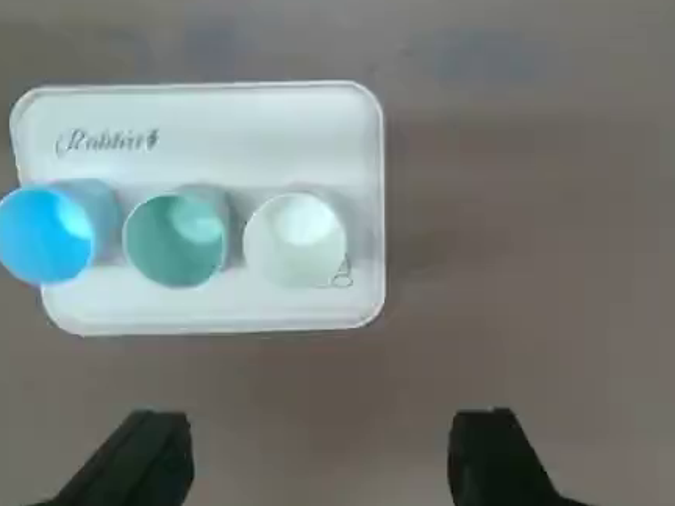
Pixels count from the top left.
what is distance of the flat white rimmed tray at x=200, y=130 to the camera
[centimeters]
That's 51.3 cm.

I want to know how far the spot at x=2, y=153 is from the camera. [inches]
I'd estimate 20.7 in.

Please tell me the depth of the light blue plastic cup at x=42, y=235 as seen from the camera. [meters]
0.475 m or so.

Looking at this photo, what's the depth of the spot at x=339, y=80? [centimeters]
49.6 cm.

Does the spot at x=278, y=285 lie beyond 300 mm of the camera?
Yes

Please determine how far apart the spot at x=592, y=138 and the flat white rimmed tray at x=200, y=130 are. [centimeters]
Close to 33.5 cm.

